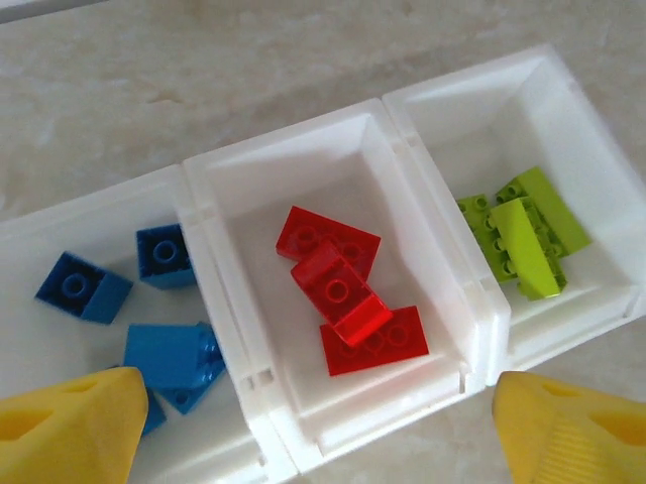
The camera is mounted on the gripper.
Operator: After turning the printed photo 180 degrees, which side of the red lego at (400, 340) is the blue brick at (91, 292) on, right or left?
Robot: Right
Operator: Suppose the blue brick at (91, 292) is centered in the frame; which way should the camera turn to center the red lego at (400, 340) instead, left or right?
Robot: Right
